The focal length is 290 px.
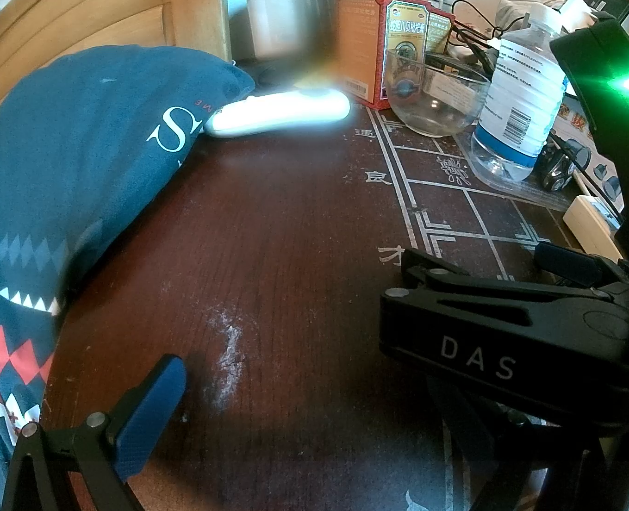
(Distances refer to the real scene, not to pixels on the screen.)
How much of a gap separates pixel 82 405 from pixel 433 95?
32.4 centimetres

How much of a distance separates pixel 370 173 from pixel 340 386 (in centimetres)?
14.2

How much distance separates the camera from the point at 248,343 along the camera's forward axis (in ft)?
0.369

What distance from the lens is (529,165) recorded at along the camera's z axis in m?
0.183

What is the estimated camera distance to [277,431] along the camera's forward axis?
3.56 inches

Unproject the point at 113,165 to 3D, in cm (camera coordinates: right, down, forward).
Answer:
(-12.1, -5.8, 13.6)

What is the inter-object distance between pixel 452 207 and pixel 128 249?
20.5 cm

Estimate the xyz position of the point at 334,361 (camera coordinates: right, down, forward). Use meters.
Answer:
(0.008, 0.043, 0.109)

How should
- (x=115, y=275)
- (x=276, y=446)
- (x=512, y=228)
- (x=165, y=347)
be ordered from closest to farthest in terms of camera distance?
(x=276, y=446)
(x=165, y=347)
(x=115, y=275)
(x=512, y=228)

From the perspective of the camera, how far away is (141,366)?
0.333 feet

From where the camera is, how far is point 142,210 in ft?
0.532

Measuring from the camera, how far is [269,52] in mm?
328

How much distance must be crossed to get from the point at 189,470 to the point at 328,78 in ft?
1.252

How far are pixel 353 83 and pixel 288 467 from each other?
33.7 cm

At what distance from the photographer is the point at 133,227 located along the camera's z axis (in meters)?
0.153

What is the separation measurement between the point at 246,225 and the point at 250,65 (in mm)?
326

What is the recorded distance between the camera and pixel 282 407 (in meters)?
0.096

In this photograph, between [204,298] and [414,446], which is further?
[204,298]

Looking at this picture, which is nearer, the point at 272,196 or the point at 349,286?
the point at 349,286

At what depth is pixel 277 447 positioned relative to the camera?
0.086 meters

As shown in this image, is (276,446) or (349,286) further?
(349,286)

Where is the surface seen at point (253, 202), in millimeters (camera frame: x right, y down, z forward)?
(-36, -32, 167)

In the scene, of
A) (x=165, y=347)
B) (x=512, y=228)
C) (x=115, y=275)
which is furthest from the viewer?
(x=512, y=228)
